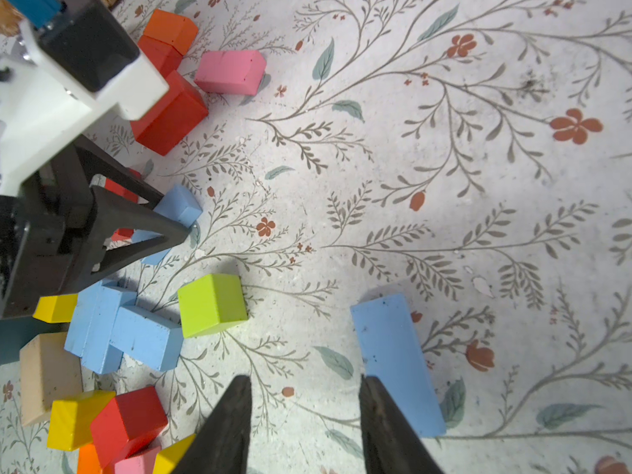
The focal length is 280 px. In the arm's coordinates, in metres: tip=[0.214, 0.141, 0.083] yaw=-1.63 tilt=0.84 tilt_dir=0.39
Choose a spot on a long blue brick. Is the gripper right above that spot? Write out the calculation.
Long blue brick: pixel (394, 361)
Spot straight below the gripper: (364, 362)
Gap right in the picture ≈ 0.019 m
Gap up in the picture ≈ 0.004 m
Picture right, in the arm's axes = (cos(yaw), sin(yaw)) = (cos(-1.63), sin(-1.63)) = (-0.059, -0.998)
Picture up, in the arm's axes = (-sin(yaw), cos(yaw)) = (0.998, -0.059)
Move = gap right × picture right + gap up × picture up = 0.019 × (-0.059, -0.998) + 0.004 × (0.998, -0.059) = (0.003, -0.019) m
Goal = tip + move = (0.214, 0.141) + (0.003, -0.019) = (0.217, 0.122) m
Length of the move = √(0.003² + (-0.019)²) = 0.019 m
Lined up (within 0.02 m)? 0.019 < 0.02, so yes
